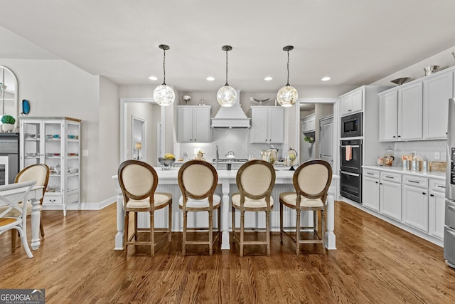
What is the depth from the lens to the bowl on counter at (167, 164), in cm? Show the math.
Opposite edges: (158, 159), (175, 159)
True size across the line of sight ~ 24.0 cm
Apparent size = 175 - 158 = 17 px
Focal length ~ 230 px
Distance = focal length * true size / apparent size = 230 * 24.0 / 17 = 324.7 cm
